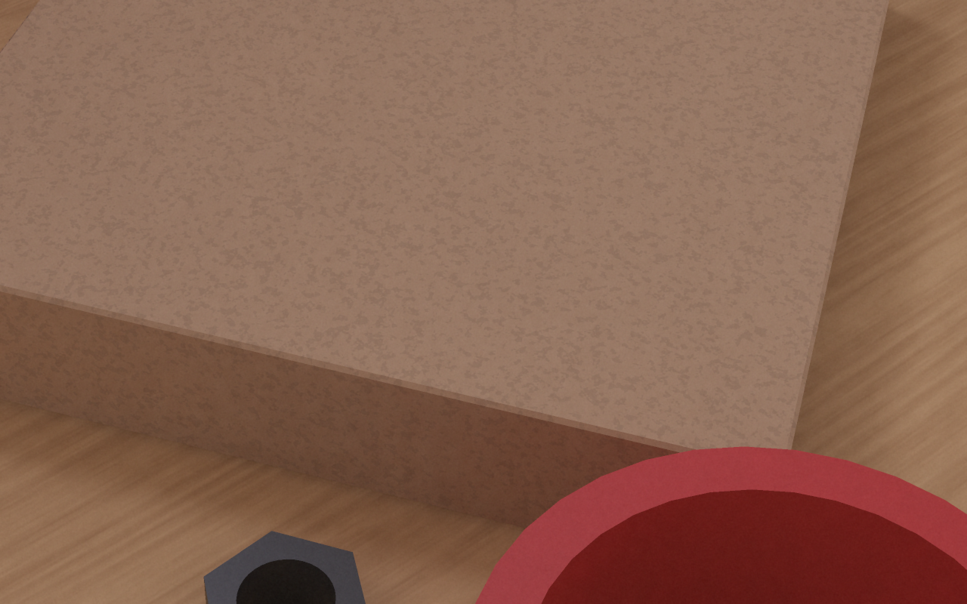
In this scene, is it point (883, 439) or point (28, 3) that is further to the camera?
point (28, 3)

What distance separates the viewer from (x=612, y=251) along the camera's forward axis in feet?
1.194

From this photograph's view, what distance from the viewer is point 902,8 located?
47.8 cm

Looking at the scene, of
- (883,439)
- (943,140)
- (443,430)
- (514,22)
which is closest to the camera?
(443,430)

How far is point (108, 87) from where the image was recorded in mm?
391

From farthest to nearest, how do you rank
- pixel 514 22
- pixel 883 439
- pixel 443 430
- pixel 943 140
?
pixel 943 140
pixel 514 22
pixel 883 439
pixel 443 430

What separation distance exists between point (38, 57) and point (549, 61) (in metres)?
0.105

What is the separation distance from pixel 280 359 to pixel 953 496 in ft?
0.425

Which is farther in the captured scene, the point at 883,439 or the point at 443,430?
the point at 883,439

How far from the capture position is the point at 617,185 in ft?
1.238

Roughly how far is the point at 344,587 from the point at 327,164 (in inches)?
3.55

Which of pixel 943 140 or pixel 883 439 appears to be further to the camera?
pixel 943 140

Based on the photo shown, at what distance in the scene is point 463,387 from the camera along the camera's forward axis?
0.337 metres

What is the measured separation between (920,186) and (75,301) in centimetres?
19.1

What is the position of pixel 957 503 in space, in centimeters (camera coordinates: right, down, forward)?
(8.9, 3.8, 36.5)

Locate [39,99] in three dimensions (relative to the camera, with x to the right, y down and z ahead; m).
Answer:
(-0.089, -0.041, 0.388)

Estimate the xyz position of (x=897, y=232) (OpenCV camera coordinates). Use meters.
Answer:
(0.089, -0.015, 0.419)

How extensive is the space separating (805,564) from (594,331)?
0.060 m

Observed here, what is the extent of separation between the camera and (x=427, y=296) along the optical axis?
0.353 metres

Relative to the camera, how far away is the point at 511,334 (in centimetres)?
34.7

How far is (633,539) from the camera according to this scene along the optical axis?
0.302 meters

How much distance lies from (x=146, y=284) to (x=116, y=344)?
12 mm

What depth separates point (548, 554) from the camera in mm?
291
